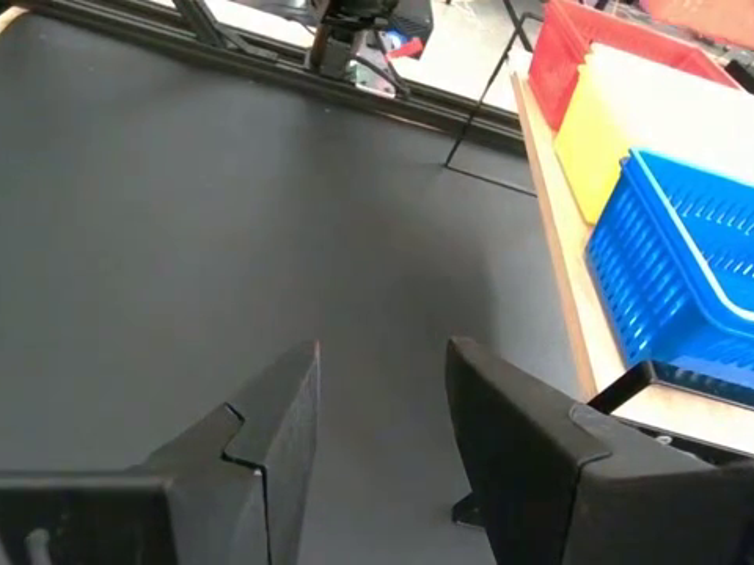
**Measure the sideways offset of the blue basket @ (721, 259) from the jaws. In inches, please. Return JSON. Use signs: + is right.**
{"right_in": 8.5}

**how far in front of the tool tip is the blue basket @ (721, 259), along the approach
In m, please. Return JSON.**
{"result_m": 0.198}

